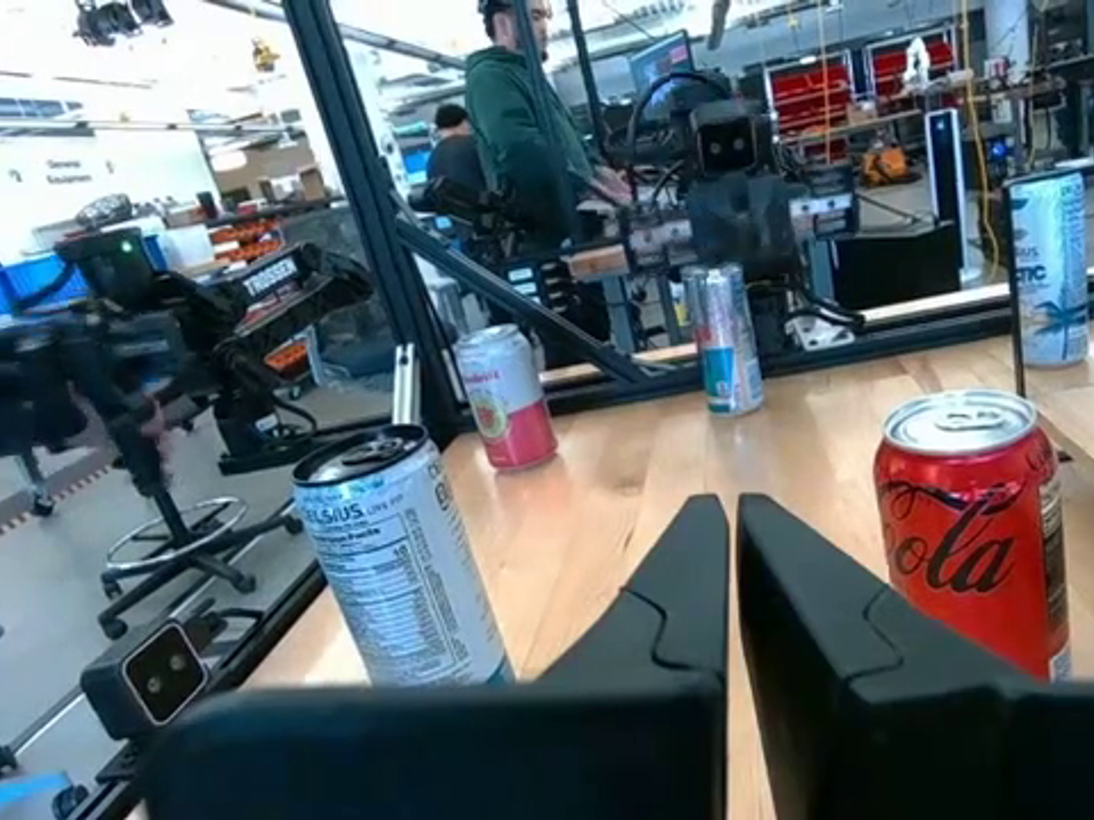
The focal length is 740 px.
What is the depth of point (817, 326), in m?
0.778
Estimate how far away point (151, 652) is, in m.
0.403
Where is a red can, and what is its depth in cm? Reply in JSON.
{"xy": [972, 525], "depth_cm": 25.5}
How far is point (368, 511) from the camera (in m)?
0.271
